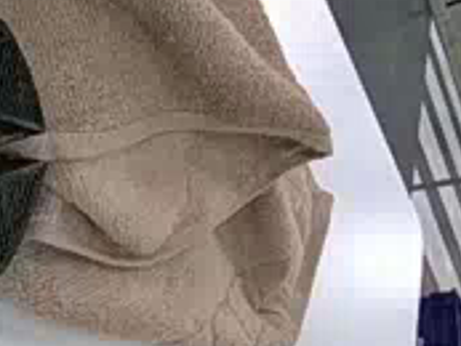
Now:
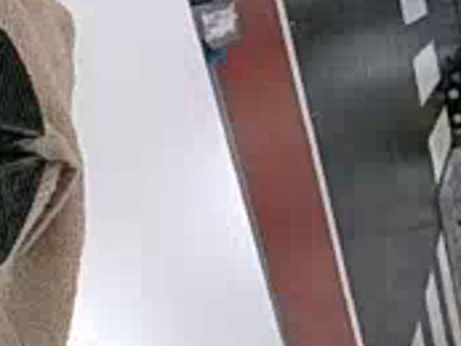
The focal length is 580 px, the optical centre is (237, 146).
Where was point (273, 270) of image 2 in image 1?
hidden
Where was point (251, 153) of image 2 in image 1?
out of view
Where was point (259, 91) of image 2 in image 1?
out of view
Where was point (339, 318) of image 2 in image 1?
hidden
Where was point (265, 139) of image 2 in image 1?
out of view
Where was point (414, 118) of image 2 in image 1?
out of view
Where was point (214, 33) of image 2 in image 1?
out of view
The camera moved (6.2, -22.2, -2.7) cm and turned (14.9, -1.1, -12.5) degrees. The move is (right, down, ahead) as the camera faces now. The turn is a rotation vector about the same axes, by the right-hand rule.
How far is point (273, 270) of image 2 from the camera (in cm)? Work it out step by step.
In image 1: hidden, so can't triangulate
Depth by eye ≈ 253.1 cm
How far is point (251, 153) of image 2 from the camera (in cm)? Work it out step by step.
In image 1: out of view, so can't triangulate
Depth by eye ≈ 252.1 cm
